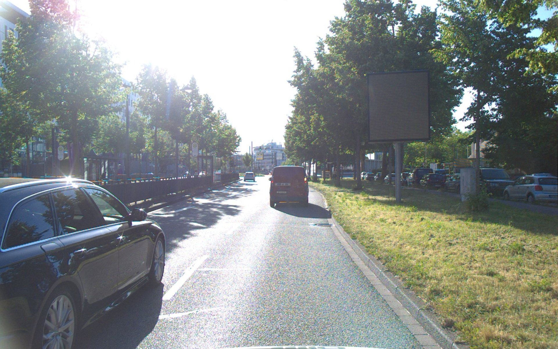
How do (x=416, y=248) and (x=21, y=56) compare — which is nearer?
(x=416, y=248)

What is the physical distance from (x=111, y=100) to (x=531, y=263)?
13.1 metres

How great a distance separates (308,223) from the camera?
49.1ft

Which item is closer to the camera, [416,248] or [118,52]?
[416,248]

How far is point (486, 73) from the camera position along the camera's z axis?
1435 cm

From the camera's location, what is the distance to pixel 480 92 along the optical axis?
15.0m

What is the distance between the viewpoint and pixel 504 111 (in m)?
14.2

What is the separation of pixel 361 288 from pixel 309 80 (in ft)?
94.8

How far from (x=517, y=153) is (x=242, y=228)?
42817 mm

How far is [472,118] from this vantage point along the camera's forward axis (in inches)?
617

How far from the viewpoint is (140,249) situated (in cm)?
552

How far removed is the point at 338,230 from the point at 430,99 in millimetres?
12410

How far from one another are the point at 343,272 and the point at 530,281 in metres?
2.83

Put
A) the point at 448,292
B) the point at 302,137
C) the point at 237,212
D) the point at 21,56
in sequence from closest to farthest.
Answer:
the point at 448,292 → the point at 21,56 → the point at 237,212 → the point at 302,137

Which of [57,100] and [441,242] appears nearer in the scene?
[441,242]

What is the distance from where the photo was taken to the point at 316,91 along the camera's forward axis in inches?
1308

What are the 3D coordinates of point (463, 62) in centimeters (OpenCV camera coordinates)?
(568, -327, 1478)

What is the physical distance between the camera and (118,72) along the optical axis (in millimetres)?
15752

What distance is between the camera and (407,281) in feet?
20.7

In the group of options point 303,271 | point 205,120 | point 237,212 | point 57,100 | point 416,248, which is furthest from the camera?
point 205,120

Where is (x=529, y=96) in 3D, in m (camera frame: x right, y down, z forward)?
(7.68, -2.23, 14.68)

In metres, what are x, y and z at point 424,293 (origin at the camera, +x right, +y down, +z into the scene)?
(1.70, 1.39, 5.64)

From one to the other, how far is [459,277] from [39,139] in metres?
34.8
